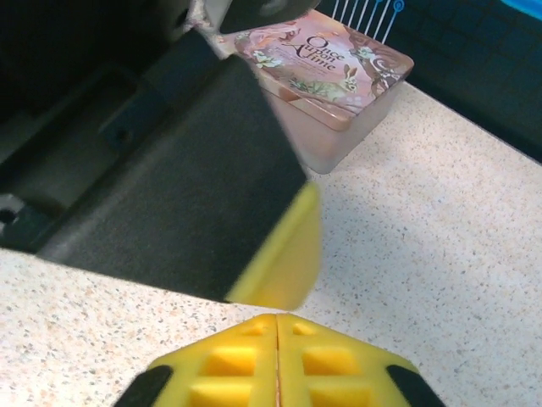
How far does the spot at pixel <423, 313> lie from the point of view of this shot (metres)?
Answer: 0.312 m
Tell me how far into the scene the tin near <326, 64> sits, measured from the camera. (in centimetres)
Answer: 38.6 cm
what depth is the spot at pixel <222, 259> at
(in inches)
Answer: 2.6 in
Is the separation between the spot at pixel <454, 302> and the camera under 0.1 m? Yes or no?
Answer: no
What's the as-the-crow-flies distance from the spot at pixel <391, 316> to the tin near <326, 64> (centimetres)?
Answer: 28.4 cm
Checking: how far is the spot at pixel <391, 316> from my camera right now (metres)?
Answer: 0.306 m
